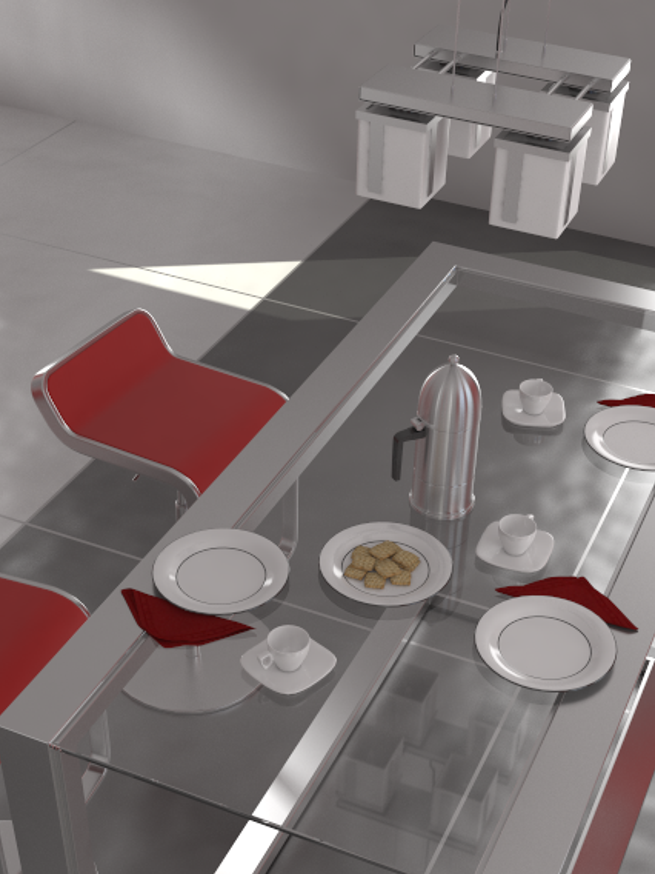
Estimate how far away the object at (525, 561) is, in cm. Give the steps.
Endpoints: (478, 541), (551, 554)
Real size ≈ 12.2 cm
Size in pixels = √((551 − 478)² + (554 − 541)²) = 74 px
Focal length ≈ 1360 px
Depth = focal length × real size ÷ size in pixels = 1360 × 12.2 ÷ 74 = 224.2 cm
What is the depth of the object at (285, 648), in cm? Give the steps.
Endpoints: (288, 625), (288, 672)
Real size ≈ 6.9 cm
Size in pixels = 672 − 625 = 47 px
Depth = focal length × real size ÷ size in pixels = 1360 × 6.9 ÷ 47 = 199.7 cm
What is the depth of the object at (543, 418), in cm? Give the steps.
Endpoints: (501, 407), (565, 412)
Real size ≈ 12.1 cm
Size in pixels = √((565 − 501)² + (412 − 407)²) = 64 px
Depth = focal length × real size ÷ size in pixels = 1360 × 12.1 ÷ 64 = 257.1 cm
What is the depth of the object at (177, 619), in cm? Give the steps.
Endpoints: (122, 591), (248, 630)
Real size ≈ 20.0 cm
Size in pixels = √((248 − 122)² + (630 − 591)²) = 132 px
Depth = focal length × real size ÷ size in pixels = 1360 × 20.0 ÷ 132 = 206.1 cm
